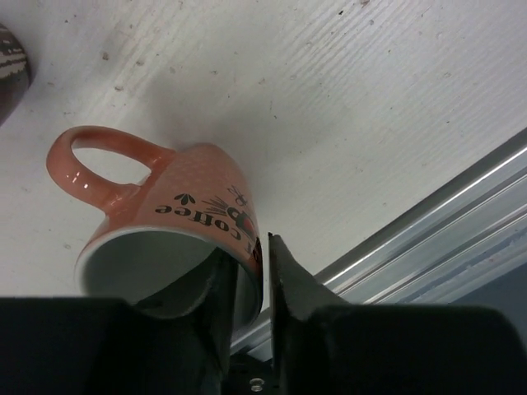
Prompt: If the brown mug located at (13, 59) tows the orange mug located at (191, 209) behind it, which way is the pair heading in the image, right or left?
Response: Left

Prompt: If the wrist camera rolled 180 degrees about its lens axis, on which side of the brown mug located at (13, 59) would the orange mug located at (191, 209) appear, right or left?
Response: Left

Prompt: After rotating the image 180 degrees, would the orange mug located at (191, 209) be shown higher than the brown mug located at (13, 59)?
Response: Yes

